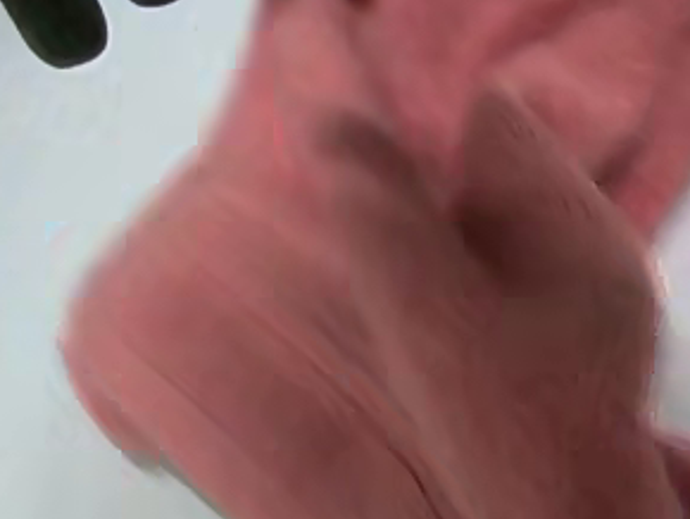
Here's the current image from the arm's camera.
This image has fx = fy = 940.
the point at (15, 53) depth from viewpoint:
58 cm.
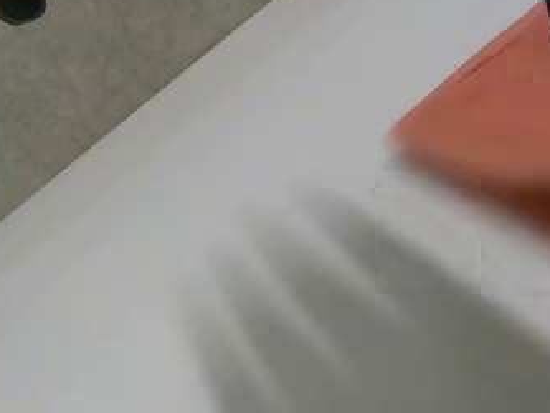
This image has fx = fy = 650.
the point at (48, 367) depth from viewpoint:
34 cm.
